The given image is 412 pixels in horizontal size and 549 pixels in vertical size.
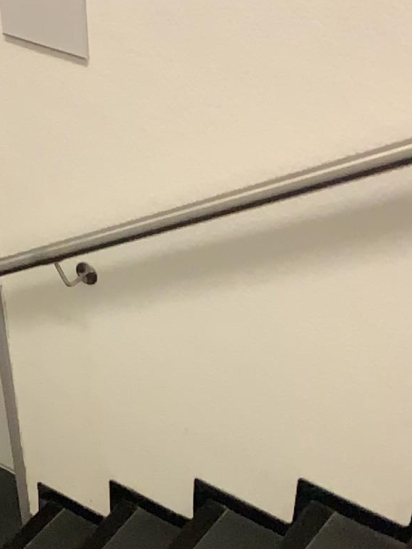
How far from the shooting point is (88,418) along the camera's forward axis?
112 inches

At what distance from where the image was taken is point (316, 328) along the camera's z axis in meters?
2.26

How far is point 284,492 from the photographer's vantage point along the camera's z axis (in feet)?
8.39

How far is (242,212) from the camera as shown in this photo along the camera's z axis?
2.19 metres

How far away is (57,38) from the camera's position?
2232mm

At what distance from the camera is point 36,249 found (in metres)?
2.59

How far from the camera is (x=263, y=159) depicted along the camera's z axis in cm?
211

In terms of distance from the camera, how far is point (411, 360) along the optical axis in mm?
2155

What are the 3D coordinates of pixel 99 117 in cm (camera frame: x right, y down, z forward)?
(-21, -31, 229)

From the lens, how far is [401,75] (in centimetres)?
186
